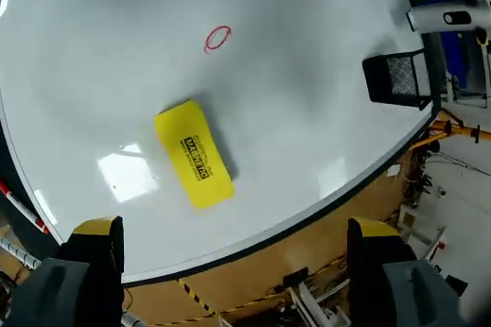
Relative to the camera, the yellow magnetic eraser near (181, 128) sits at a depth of 19 centimeters.
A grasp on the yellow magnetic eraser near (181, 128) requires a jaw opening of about 5 centimeters.
